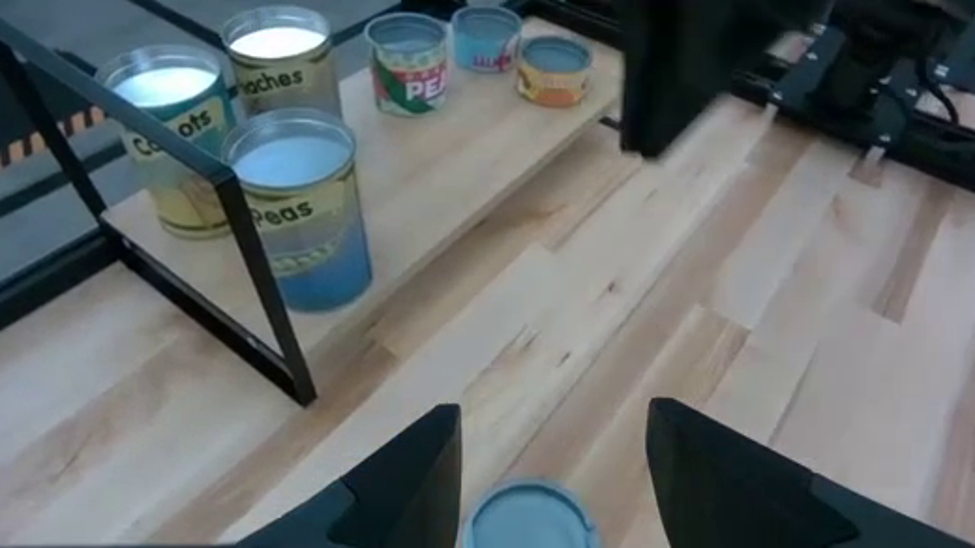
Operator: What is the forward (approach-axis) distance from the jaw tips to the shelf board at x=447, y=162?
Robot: 39.3 centimetres
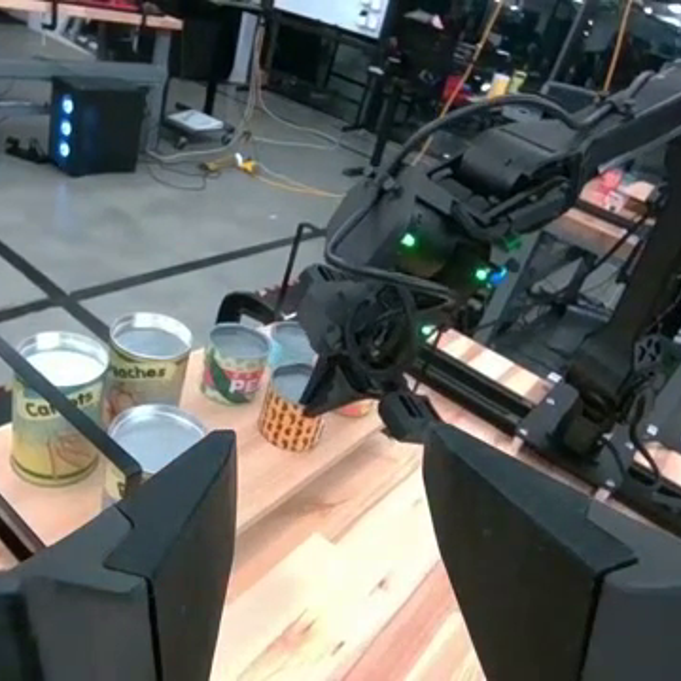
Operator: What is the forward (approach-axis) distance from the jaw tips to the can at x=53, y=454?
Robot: 30.9 centimetres
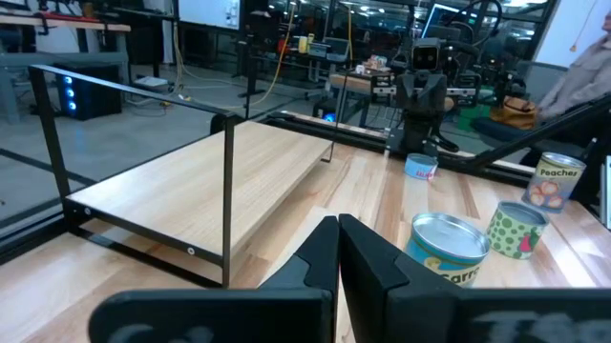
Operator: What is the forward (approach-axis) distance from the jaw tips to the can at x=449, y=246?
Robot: 13.0 centimetres
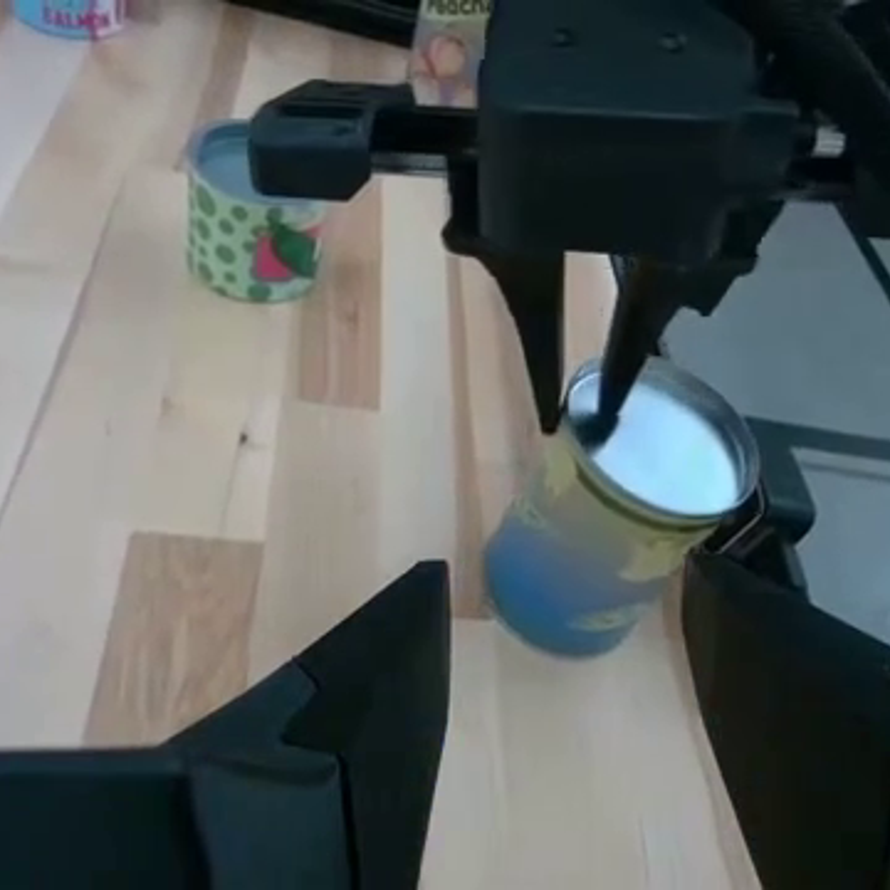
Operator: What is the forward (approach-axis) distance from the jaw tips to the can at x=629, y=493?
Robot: 12.8 centimetres
